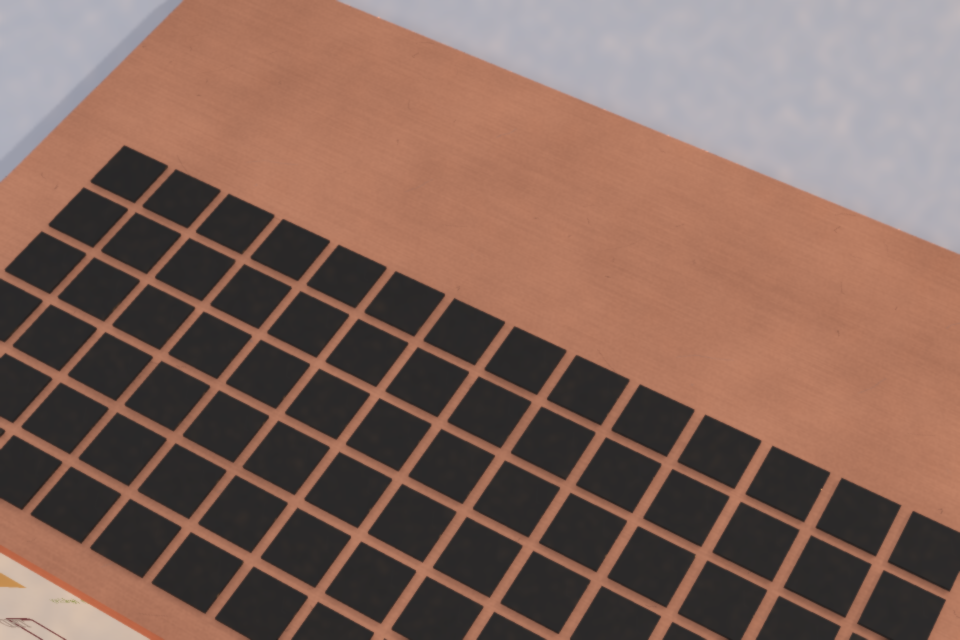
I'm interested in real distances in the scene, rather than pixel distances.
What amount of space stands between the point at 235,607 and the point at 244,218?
0.401ft

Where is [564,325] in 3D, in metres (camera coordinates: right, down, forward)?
(0.023, 0.001, 0.442)

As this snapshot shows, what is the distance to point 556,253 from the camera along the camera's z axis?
0.457 metres

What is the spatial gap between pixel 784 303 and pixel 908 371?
0.124 ft

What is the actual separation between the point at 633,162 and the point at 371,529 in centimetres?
14.1

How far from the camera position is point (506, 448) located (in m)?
0.419

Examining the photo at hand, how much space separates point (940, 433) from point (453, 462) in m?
0.125

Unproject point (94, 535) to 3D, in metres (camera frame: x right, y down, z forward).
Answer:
(-0.096, 0.054, 0.406)

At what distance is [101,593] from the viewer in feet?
1.299

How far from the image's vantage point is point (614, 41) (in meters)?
0.524

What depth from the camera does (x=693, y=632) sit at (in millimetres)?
387

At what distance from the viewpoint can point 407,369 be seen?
43.3cm

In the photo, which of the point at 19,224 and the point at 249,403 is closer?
the point at 249,403

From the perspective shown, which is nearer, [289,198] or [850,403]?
[850,403]

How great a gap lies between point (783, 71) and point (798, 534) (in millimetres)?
173

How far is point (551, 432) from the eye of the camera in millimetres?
420

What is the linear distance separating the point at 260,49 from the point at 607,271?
137 mm

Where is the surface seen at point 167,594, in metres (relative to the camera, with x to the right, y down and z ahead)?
(-0.076, 0.067, 0.396)

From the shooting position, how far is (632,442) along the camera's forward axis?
0.419m

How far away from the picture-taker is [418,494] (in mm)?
410
